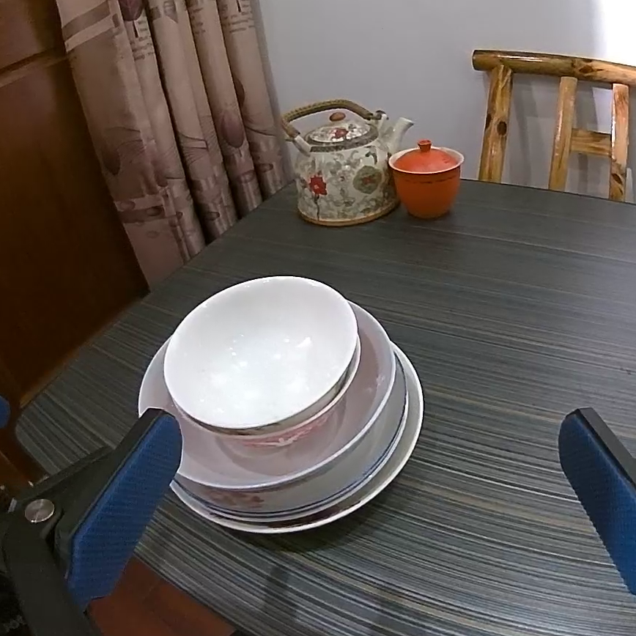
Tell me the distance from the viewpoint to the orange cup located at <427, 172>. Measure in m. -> About 0.492 meters.
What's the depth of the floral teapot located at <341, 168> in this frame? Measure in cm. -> About 51.5 centimeters.
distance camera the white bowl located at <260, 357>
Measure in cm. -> About 26.0 centimeters.
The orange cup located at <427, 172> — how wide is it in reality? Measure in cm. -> About 7.7 centimeters.
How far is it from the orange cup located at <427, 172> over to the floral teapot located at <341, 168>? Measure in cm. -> About 10.0 centimeters.
